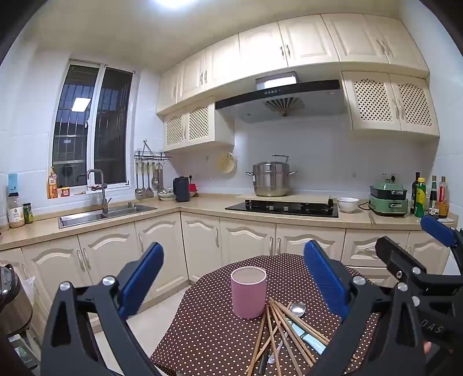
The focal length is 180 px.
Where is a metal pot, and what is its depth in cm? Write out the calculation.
Location: (270, 176)
Opposite edges: (254, 186), (289, 169)
Size in pixels = √((289 − 254)² + (186 − 169)²) = 39 px
True size ≈ 28.0 cm
Distance = focal length × true size ÷ size in pixels = 180 × 28.0 ÷ 39 = 129.2 cm
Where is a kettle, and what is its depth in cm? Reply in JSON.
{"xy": [181, 183], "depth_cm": 157.5}
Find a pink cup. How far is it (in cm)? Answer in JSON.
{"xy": [251, 303], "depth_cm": 33.4}
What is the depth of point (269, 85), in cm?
108.4
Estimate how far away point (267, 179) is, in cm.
119.8
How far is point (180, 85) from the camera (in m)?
1.487
